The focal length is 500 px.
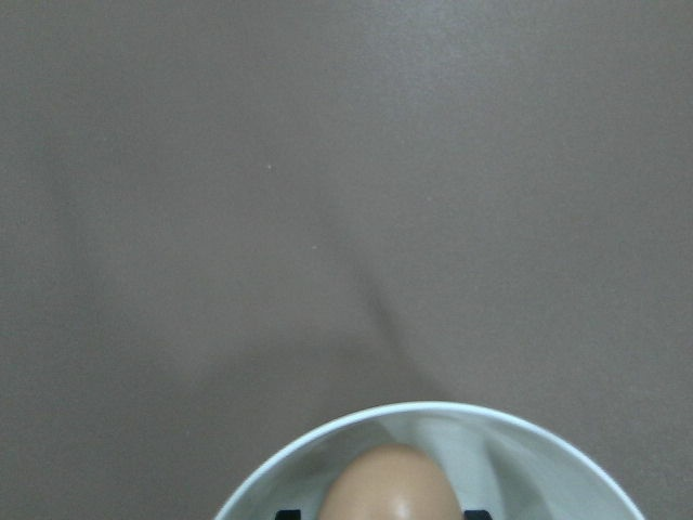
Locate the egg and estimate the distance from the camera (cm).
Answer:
[392,483], 14.8 cm

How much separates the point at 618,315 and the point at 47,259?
0.194 metres

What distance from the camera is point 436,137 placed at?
17.5 cm

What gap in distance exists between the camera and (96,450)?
166mm

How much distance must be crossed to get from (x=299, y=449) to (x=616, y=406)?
0.105m

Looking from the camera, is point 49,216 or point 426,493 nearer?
point 426,493

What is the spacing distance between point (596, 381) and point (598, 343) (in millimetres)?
13

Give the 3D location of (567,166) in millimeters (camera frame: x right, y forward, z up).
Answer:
(76, 174, 33)

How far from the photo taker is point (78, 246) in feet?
0.563

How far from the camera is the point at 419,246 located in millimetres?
171

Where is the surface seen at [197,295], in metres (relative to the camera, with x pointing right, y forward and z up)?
(-0.050, 0.170, -0.011)

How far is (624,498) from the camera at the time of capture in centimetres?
16.0

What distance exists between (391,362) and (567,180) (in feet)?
0.285

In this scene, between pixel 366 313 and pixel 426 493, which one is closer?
pixel 426 493

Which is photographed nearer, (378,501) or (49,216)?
(378,501)

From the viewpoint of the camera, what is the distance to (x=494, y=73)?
0.580 feet

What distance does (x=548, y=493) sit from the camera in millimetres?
159

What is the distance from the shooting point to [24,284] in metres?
0.170
